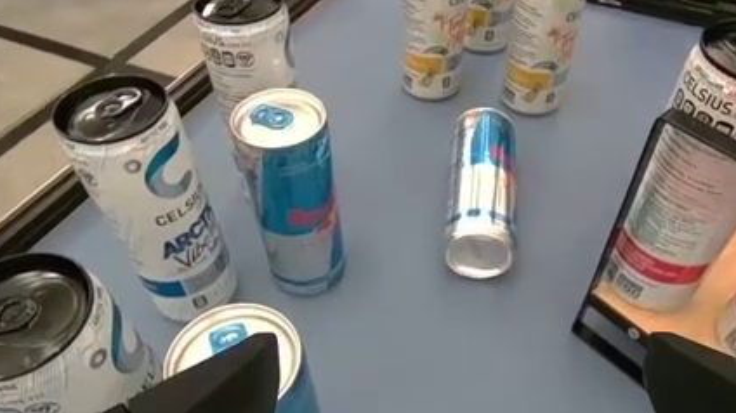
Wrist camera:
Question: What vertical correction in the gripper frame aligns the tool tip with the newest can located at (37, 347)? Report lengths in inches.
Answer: Down 1.4 inches.

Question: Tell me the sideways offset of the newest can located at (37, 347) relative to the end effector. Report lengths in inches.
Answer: Left 5.3 inches.

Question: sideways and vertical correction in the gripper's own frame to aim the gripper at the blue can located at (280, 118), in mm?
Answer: Left 81 millimeters, up 24 millimeters.

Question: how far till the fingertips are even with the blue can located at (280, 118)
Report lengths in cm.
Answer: Approx. 21.2 centimeters.

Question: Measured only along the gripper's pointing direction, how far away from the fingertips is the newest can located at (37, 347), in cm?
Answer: Approx. 6.7 centimeters.

